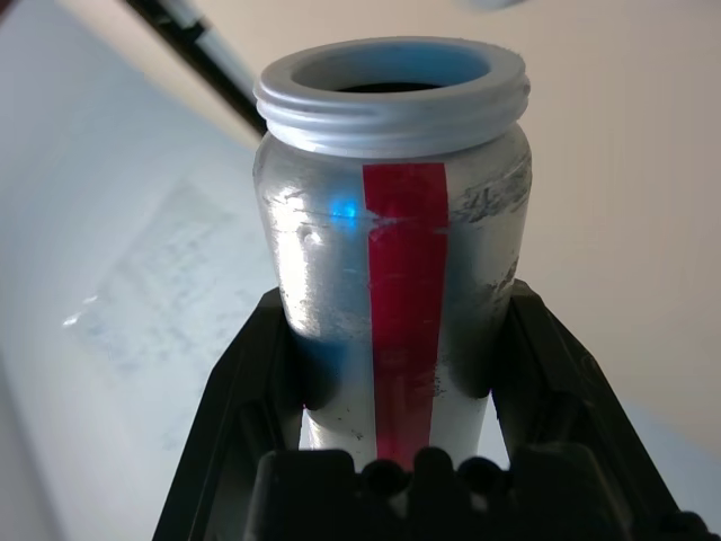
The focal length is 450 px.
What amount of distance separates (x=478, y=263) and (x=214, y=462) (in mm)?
54

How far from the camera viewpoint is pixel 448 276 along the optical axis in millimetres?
77

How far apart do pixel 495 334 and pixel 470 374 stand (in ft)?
0.034

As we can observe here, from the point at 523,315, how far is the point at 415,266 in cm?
3.4

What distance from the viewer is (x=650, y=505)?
0.200 feet

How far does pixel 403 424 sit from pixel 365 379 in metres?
0.016

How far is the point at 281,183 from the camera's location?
0.076m

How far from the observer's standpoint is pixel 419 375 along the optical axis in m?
0.090

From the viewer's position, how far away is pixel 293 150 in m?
0.075

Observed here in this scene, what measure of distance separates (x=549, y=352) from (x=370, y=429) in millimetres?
42

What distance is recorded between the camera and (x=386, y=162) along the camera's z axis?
70 mm

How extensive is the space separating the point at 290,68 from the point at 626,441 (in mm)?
86

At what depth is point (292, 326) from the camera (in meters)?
0.096

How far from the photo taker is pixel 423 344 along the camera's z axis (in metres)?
0.085

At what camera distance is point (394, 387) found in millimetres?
91

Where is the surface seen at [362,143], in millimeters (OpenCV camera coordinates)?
(0, -20, 68)

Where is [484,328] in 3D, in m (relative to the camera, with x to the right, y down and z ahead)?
(0.024, 0.011, 0.090)

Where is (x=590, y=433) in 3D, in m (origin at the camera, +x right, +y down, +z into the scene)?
(0.038, 0.026, 0.074)
